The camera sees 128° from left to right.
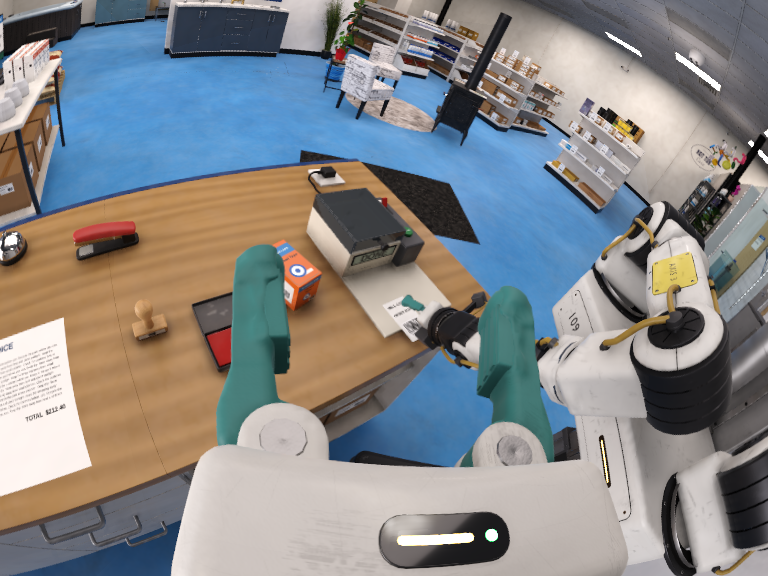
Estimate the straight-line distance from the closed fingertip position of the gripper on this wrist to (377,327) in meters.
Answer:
0.552

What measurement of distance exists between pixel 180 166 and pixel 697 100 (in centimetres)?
1168.5

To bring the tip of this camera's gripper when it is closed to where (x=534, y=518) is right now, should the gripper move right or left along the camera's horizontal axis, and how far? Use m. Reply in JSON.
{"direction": "right", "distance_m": 0.022}

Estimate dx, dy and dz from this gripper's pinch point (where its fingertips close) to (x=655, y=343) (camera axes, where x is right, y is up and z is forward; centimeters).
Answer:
(20.2, -4.1, 7.7)

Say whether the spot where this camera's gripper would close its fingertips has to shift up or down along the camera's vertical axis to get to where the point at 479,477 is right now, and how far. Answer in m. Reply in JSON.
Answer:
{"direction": "down", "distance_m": 0.029}

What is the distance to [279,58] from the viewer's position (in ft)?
15.926

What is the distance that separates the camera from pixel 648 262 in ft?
1.056

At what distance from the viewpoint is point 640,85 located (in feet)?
23.178

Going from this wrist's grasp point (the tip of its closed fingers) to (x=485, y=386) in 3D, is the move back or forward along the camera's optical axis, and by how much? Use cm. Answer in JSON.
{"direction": "back", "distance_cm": 2.5}

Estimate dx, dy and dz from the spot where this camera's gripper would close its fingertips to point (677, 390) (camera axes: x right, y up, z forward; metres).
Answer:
(0.208, -0.073, 0.053)

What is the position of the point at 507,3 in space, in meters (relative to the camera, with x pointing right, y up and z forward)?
(4.551, 10.484, 9.074)

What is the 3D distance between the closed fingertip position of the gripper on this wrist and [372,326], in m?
0.554

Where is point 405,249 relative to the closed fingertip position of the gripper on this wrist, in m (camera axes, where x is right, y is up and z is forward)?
(0.046, 0.085, 0.633)

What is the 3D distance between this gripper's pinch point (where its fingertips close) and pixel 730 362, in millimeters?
272

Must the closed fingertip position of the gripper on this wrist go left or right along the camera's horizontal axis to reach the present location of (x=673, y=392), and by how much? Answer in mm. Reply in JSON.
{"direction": "right", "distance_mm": 207}

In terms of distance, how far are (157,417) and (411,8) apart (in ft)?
48.785

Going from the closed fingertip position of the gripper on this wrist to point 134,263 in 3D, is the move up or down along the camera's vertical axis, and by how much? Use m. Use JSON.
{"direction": "up", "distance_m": 0.049}

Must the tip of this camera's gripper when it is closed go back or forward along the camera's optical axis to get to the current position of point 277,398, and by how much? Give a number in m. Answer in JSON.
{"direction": "back", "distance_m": 0.051}

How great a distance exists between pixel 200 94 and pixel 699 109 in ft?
38.705

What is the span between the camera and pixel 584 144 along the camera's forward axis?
191.60 inches
